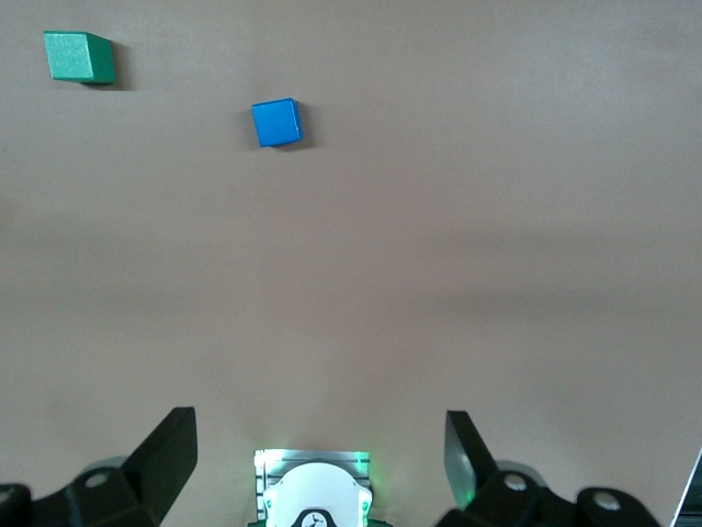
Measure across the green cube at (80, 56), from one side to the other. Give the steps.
True size ≈ 5.3 cm
Edges: (80, 32), (80, 82)
Size in pixels = 82 - 32 = 50 px
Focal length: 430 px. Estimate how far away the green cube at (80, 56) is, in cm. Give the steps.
Distance from the camera = focal length · true size / size in pixels = 430 · 5.3 / 50 = 45.6 cm
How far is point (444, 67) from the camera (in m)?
0.533
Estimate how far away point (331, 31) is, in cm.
51.8
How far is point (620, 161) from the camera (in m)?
0.572
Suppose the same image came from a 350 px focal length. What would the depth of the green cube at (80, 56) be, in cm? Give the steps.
Distance from the camera = focal length · true size / size in pixels = 350 · 5.3 / 50 = 37.1 cm
